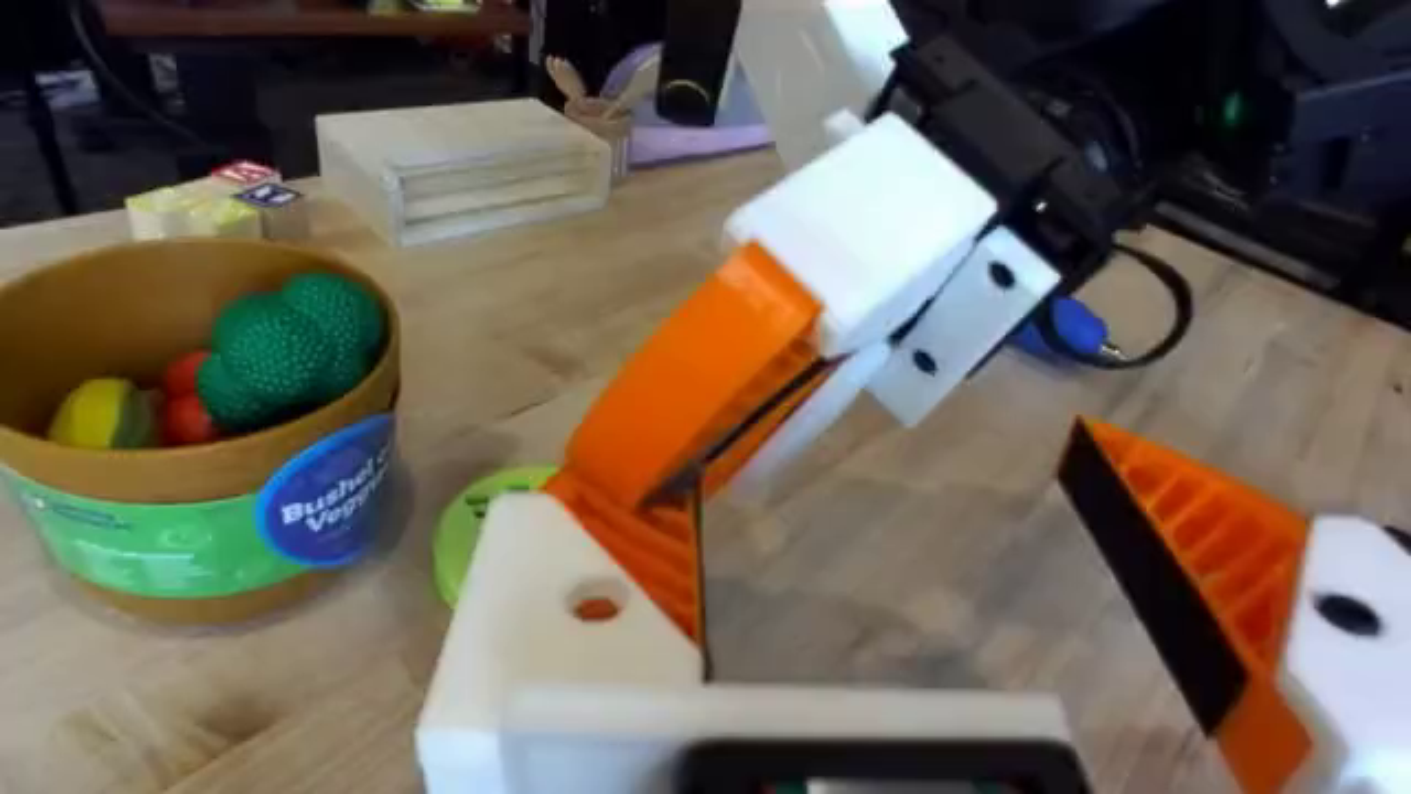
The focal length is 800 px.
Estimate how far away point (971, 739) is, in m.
0.080
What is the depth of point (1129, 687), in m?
0.361
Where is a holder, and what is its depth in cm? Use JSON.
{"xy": [188, 519], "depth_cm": 25.6}
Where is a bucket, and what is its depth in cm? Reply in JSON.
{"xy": [199, 477], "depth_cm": 24.7}
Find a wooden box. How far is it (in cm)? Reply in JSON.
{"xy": [461, 164], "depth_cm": 57.2}
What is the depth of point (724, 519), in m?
0.399
